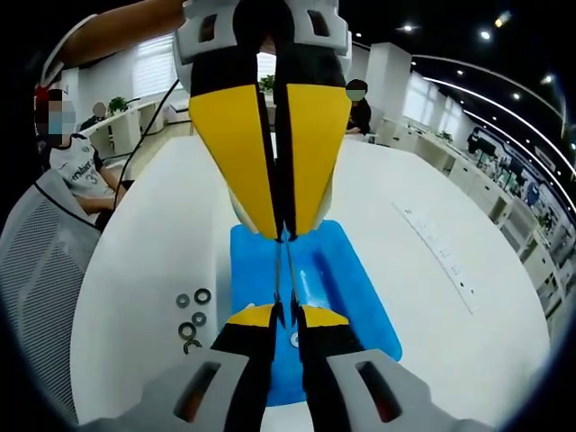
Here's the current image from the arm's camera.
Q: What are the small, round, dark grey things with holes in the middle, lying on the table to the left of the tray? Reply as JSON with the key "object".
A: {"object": "metal rings that look like washers"}
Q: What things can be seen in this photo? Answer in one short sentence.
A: A yellow and black gripper, a blue tray and some small metal rings on a white table, with a mesh chair and people in an office behind.
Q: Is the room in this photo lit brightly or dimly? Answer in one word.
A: Brightly
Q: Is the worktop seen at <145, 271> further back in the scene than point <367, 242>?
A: No.
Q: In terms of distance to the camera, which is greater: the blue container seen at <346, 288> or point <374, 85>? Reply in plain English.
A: In this photo, of the blue container seen at <346, 288> and point <374, 85>, the more distant one is point <374, 85>.
